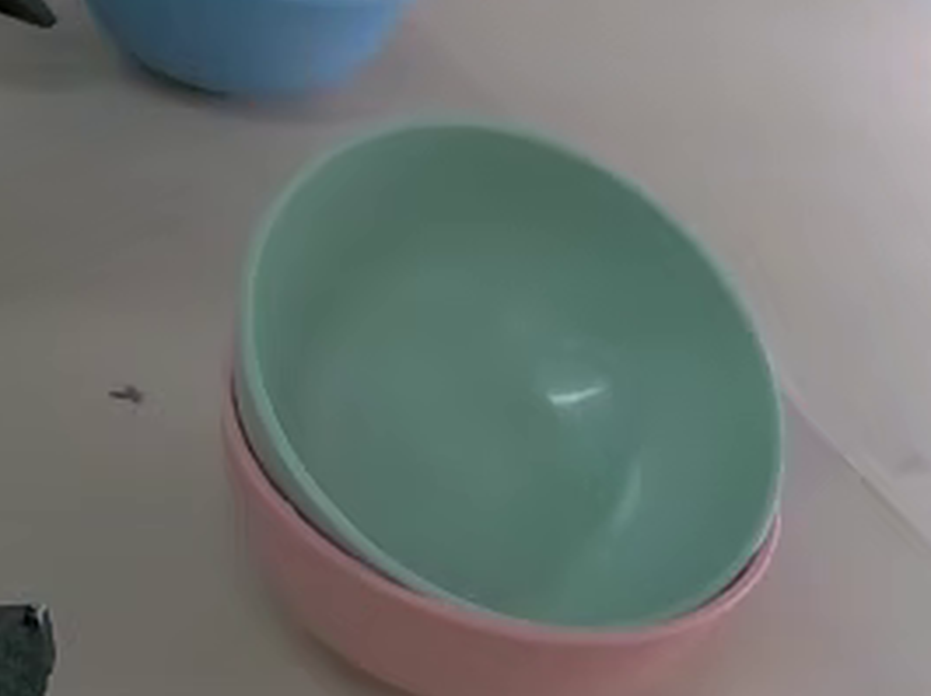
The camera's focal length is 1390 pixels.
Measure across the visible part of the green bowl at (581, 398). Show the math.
Actual size ≈ 12.8 cm
Edge pixels: (247, 287), (782, 465)
Size in pixels = √((782 − 247)² + (465 − 287)²) = 564 px
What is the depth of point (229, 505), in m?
0.347
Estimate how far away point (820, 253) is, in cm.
53.7
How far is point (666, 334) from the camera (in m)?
0.349
